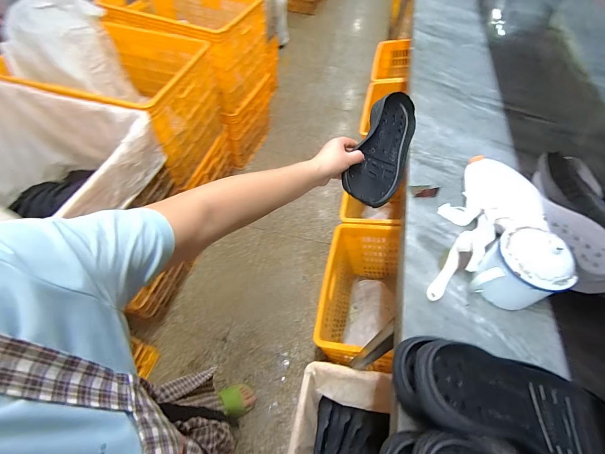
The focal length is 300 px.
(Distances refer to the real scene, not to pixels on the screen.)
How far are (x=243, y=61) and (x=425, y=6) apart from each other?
2.873 ft

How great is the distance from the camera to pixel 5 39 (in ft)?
3.463

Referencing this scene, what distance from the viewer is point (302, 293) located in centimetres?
148.6

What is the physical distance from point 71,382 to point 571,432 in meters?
0.529

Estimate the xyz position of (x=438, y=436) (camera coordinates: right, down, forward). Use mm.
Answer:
(137, 211, 300)

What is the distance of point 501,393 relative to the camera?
0.353 m

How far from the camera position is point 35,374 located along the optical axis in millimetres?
183

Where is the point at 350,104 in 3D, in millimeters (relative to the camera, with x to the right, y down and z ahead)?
(407, -1046, 2537)

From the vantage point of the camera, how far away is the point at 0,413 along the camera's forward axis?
0.531 ft

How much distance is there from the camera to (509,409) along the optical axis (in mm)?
346

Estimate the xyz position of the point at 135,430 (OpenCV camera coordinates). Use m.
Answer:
(-0.130, 0.158, 0.231)

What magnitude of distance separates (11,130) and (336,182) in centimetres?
153.9

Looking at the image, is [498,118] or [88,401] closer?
[88,401]

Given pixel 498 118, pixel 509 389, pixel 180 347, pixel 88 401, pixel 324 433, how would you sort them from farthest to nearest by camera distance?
pixel 180 347 > pixel 324 433 > pixel 498 118 > pixel 509 389 > pixel 88 401

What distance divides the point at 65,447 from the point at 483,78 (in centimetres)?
115.5

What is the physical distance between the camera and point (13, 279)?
0.179 m

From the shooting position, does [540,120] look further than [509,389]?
Yes

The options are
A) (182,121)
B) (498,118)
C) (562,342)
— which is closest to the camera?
(562,342)

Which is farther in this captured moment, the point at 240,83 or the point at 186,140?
the point at 240,83

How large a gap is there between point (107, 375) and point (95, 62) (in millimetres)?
1456

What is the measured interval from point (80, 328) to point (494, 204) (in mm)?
646

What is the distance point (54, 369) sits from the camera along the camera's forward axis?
193 mm

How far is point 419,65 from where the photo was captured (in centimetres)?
92.1
